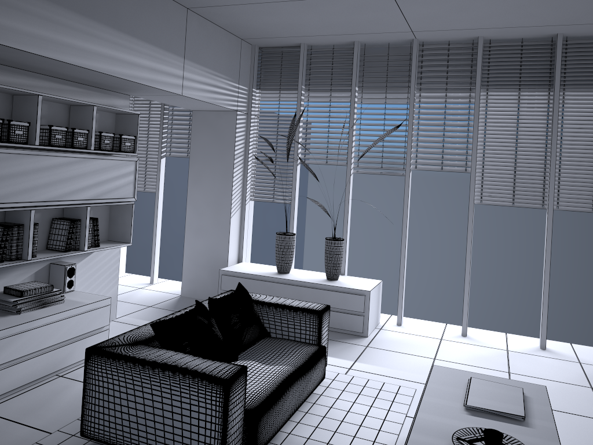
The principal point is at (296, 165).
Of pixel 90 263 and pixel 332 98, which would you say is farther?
pixel 332 98

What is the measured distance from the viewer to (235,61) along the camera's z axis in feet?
19.1

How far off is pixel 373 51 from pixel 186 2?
2298mm

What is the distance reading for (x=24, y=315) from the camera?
11.7ft

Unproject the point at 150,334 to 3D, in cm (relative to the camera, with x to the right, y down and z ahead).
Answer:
(-87, 100, 302)

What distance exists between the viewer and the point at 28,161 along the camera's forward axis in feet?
12.0

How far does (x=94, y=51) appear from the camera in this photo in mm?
3779

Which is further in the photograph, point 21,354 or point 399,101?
point 399,101

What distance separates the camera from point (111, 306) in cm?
498

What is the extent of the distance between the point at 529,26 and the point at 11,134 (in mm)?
4496

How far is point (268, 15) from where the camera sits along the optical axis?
16.2 ft

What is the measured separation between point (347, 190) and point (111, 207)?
2464mm

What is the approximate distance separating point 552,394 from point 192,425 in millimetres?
2831

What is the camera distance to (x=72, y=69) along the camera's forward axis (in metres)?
3.80

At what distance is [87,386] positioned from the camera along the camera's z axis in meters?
2.74

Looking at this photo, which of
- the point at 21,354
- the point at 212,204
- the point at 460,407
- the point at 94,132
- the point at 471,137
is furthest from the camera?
the point at 212,204

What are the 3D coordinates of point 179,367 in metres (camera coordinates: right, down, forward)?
(-0.59, 1.01, 2.55)

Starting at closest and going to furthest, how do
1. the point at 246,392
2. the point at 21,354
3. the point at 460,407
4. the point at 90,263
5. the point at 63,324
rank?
1. the point at 460,407
2. the point at 246,392
3. the point at 21,354
4. the point at 63,324
5. the point at 90,263

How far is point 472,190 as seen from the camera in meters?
5.19

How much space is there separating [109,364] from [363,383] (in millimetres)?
1972

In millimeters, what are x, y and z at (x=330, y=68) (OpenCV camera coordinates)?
(414, -1164, 6127)

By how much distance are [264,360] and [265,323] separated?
53 cm

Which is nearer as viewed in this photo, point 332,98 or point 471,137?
point 471,137
